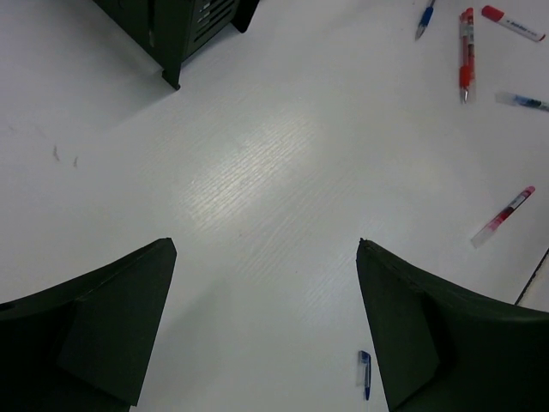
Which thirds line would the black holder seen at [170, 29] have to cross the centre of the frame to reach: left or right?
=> Right.
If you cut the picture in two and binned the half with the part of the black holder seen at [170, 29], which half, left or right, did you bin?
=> Left.
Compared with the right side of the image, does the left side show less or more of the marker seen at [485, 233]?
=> Less.
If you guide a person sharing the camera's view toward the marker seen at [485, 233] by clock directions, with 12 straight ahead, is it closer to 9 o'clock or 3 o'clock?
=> 3 o'clock.
